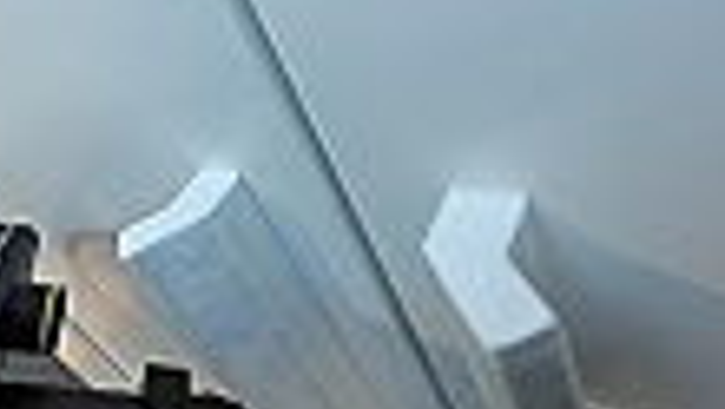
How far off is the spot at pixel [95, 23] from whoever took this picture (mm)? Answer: Around 121 mm
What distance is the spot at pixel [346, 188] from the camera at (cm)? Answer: Around 12.1 cm
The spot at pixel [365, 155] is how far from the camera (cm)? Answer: Around 11.1 cm
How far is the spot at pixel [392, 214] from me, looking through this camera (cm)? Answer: Around 12.0 cm
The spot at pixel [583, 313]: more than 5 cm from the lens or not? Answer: Yes
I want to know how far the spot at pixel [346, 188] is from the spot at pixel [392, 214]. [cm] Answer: Around 1.1 cm
